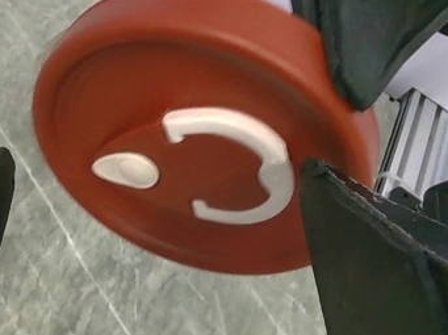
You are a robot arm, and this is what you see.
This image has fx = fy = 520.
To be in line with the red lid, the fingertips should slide 1 centimetre to the right.
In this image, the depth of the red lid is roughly 15 centimetres.
